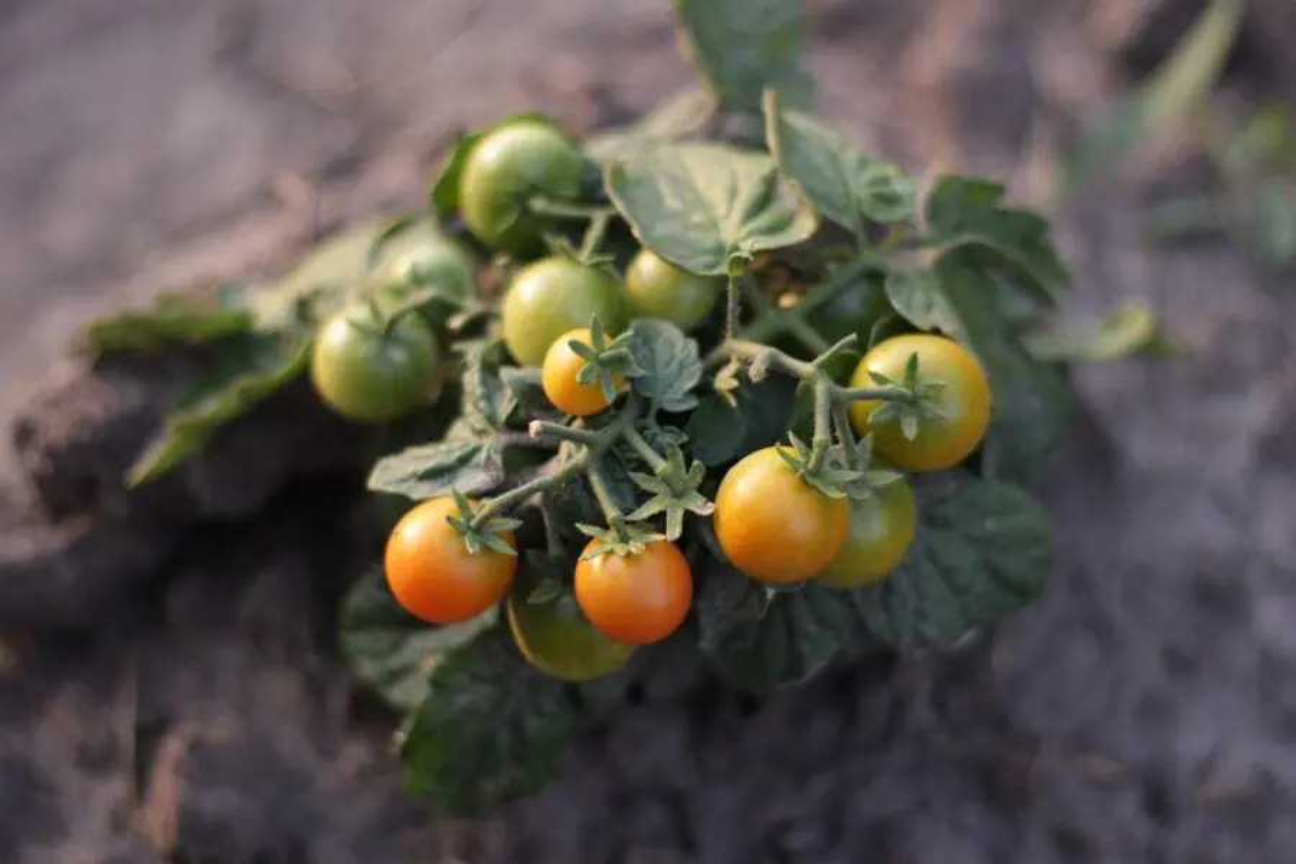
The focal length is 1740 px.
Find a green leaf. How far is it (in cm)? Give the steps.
Pixel: (1010, 376)
Edges: (955, 252), (1038, 468)
Size in the image = sqrt((1038 - 955)^2 + (468 - 252)^2) = 231 px
Real size ≈ 5.1 cm
Distance = focal length * real size / size in the image = 1740 * 5.1 / 231 = 38.4 cm
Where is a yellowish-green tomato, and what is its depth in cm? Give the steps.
Pixel: (559, 306)
Edges: (504, 324), (619, 284)
Size in the image = sqrt((619 - 504)^2 + (324 - 284)^2) = 122 px
Real size ≈ 2.5 cm
Distance = focal length * real size / size in the image = 1740 * 2.5 / 122 = 35.7 cm
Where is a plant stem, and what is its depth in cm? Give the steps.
Pixel: (529, 490)
Edges: (470, 523), (588, 460)
Size in the image = sqrt((588 - 470)^2 + (523 - 460)^2) = 134 px
Real size ≈ 2.5 cm
Distance = focal length * real size / size in the image = 1740 * 2.5 / 134 = 32.5 cm
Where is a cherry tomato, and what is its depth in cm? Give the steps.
Pixel: (778, 520)
Edges: (723, 478), (830, 562)
Size in the image = sqrt((830 - 723)^2 + (562 - 478)^2) = 136 px
Real size ≈ 2.5 cm
Distance = focal length * real size / size in the image = 1740 * 2.5 / 136 = 32.0 cm
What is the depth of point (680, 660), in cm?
37.8
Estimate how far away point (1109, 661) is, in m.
0.443
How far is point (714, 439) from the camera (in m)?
0.346
